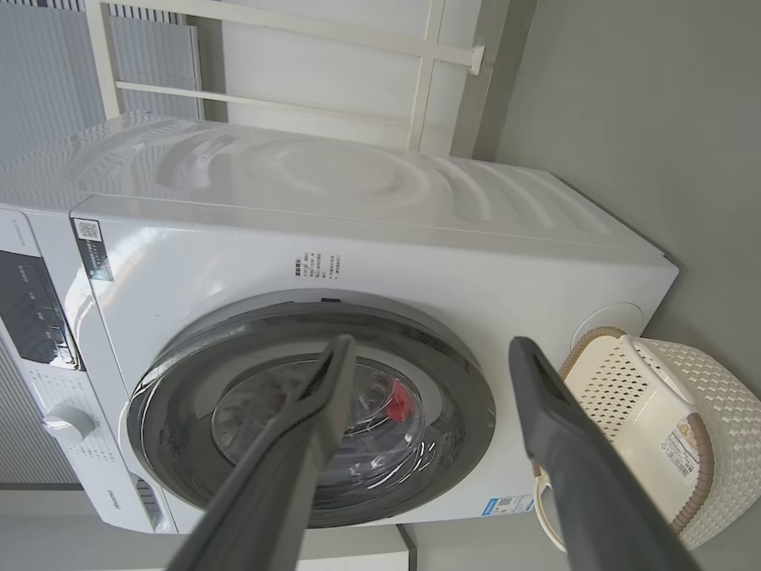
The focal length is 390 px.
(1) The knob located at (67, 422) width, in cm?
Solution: 5.2 centimeters
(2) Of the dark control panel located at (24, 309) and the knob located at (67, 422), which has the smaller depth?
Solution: The dark control panel
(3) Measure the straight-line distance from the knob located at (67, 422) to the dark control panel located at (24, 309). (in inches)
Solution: 6.3 inches
